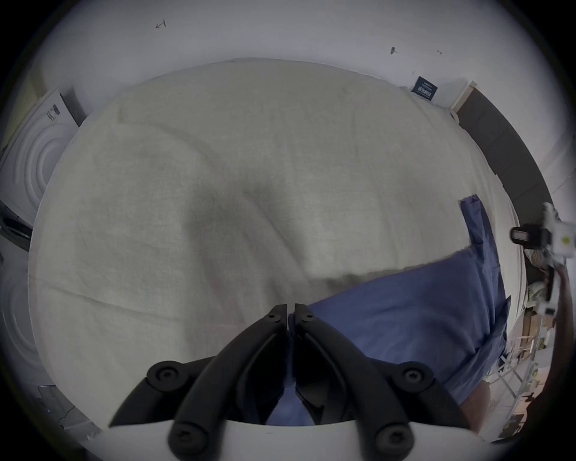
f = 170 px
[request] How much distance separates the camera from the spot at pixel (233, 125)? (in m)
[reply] The depth is 0.229 meters.
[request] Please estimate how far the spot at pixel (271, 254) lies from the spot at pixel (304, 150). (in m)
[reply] Just about 0.153 meters.
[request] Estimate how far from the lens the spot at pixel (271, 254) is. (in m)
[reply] 0.169 meters from the camera.
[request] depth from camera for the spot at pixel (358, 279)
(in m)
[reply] Maybe 0.171 meters.
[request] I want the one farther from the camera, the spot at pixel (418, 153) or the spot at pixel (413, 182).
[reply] That would be the spot at pixel (418, 153).
